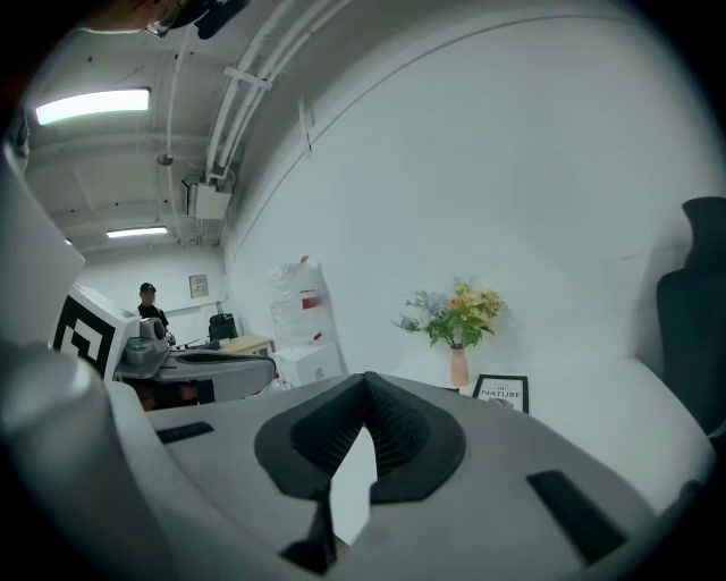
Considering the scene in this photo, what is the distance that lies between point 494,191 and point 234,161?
325.0 cm

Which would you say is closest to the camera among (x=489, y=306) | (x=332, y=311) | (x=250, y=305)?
(x=489, y=306)

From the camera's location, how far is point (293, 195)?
1.135 meters

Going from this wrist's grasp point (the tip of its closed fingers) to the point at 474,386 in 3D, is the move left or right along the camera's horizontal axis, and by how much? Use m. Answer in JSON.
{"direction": "right", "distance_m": 0.346}

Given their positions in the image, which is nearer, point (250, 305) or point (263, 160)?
point (263, 160)

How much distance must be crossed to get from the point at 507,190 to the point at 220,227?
4931mm

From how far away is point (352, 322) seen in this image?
0.889 m

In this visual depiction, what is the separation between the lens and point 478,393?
388 mm

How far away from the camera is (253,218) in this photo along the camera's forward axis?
5.820ft

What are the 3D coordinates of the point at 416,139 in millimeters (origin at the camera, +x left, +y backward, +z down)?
(-209, -533, -589)

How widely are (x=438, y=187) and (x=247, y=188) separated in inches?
99.23

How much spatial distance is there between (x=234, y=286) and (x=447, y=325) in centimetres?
373.2

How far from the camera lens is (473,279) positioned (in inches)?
19.69

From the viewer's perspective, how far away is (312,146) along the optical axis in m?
0.938

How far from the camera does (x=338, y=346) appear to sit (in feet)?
3.237

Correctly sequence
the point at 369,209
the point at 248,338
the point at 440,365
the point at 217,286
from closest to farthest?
the point at 440,365, the point at 369,209, the point at 248,338, the point at 217,286

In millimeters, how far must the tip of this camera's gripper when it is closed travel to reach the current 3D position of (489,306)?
450

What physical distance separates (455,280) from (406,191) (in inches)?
15.15

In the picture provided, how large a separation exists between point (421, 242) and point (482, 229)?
8.42 inches

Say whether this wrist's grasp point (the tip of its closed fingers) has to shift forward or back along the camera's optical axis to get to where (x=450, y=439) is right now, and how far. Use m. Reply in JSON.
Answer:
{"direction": "back", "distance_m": 0.062}

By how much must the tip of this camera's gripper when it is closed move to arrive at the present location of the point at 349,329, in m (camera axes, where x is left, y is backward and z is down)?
(0.067, -0.800, 0.168)

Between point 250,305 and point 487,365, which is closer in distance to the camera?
point 487,365

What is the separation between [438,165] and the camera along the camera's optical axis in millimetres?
507

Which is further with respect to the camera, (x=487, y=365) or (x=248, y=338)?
(x=248, y=338)

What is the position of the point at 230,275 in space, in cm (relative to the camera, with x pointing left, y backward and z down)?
(277.1, -305.7, -28.1)

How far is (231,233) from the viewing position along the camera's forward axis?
2687 mm

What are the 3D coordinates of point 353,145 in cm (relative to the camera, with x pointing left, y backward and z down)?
(5.3, -73.1, -73.3)
